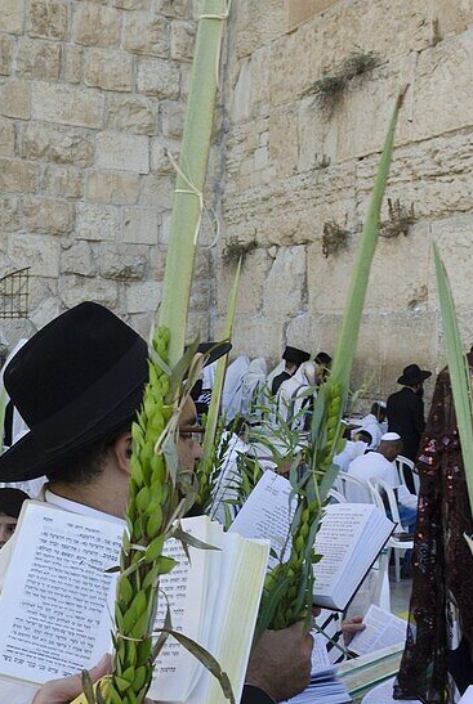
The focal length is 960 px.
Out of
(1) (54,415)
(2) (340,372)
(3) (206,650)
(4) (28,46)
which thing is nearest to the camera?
(3) (206,650)

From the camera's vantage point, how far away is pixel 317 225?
344 inches

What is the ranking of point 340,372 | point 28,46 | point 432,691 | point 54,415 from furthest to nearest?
1. point 28,46
2. point 432,691
3. point 54,415
4. point 340,372

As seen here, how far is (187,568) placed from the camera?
994 mm

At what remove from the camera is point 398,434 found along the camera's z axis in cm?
676

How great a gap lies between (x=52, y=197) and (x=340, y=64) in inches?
115

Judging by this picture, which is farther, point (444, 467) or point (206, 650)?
point (444, 467)

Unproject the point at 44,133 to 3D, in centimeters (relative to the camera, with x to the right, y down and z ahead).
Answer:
(-183, -207, 914)

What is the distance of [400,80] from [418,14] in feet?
1.61

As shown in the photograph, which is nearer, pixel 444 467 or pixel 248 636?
pixel 248 636

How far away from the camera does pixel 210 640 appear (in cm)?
95

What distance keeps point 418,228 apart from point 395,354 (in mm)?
1021

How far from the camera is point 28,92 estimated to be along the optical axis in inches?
357

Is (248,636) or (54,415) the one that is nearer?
(248,636)

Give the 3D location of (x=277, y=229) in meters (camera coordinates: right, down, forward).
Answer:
(0.38, -1.16, 9.28)

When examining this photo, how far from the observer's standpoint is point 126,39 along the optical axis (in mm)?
9486

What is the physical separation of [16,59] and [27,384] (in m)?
8.17

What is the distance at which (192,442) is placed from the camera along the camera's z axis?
173cm

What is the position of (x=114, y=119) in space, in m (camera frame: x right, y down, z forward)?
(-1.20, -2.27, 9.47)

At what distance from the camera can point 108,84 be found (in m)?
9.42

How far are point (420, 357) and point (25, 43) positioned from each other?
15.4ft

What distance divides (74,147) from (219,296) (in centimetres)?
217

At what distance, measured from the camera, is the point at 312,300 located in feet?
29.0
